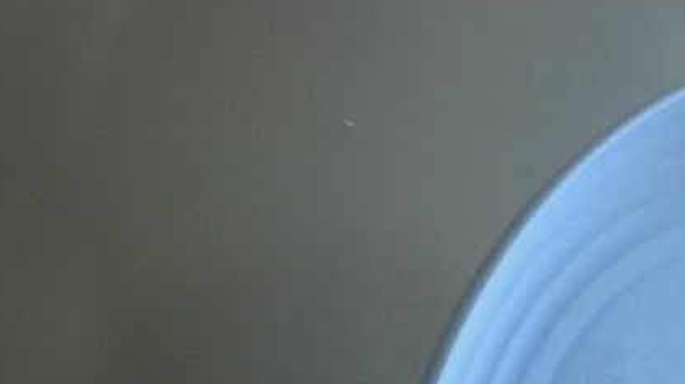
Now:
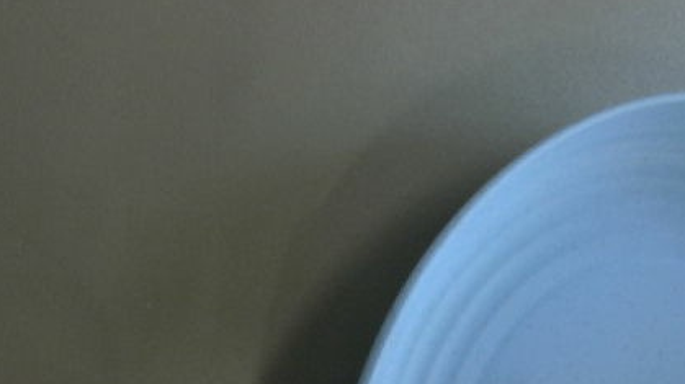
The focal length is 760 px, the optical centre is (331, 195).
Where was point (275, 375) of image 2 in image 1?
out of view
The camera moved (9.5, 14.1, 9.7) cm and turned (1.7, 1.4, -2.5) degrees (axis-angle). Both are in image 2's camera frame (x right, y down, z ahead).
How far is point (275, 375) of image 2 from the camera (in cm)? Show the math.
In image 1: out of view, so can't triangulate
Depth: about 19.3 cm
